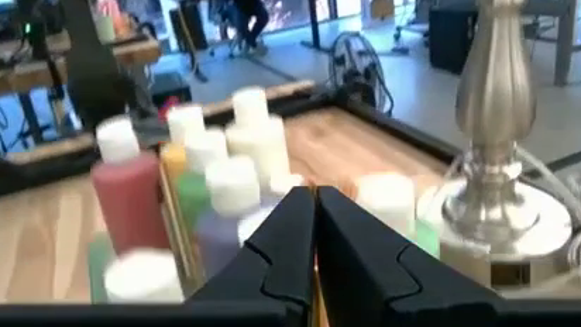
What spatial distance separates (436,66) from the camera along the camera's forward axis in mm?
3728

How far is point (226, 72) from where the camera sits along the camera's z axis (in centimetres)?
430.4

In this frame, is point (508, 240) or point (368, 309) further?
point (508, 240)

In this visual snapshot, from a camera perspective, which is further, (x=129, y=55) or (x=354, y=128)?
(x=129, y=55)

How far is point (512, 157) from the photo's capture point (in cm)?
36.9

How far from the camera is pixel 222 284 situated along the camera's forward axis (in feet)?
0.208

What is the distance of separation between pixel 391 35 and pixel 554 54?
170.5cm

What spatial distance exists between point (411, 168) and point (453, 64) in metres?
3.262

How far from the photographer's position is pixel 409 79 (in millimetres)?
3607

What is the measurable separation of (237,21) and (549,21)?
281.9 centimetres

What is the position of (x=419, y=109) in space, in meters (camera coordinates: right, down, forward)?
(0.856, -0.365, 3.044)

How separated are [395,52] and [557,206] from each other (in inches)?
166.39

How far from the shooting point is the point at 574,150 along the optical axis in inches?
90.54

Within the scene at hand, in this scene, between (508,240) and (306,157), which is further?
(306,157)

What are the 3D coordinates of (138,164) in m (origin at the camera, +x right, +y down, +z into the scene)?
(-0.111, 0.000, 0.333)

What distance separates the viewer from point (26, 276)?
0.464m

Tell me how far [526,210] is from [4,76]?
158.9 centimetres

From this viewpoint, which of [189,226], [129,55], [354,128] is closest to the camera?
[189,226]

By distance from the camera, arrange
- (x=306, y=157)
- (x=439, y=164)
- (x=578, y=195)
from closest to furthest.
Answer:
(x=578, y=195) < (x=439, y=164) < (x=306, y=157)

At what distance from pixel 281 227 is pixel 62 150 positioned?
76.6 centimetres

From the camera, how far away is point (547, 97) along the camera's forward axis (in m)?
2.936

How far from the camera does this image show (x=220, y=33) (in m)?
4.686

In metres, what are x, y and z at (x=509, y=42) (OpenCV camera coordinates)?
(0.160, -0.088, 0.330)
